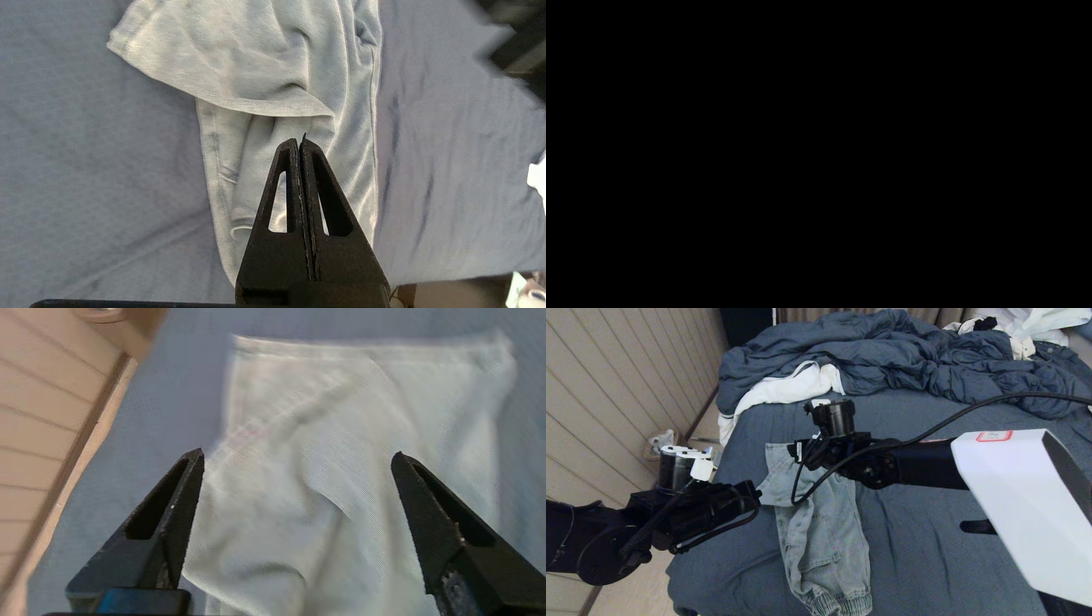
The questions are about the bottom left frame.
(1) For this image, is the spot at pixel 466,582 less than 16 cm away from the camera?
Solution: yes
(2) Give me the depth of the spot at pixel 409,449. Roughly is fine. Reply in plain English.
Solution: Seen from the camera, the spot at pixel 409,449 lies at a depth of 26 cm.
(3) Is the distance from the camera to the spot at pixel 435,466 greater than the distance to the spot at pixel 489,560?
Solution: yes
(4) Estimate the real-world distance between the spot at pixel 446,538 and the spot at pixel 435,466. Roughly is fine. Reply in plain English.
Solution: Going straight from the spot at pixel 446,538 to the spot at pixel 435,466 covers 20 cm.
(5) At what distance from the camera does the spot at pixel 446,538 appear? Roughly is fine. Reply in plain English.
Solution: The z-distance from the camera to the spot at pixel 446,538 is 8 cm.
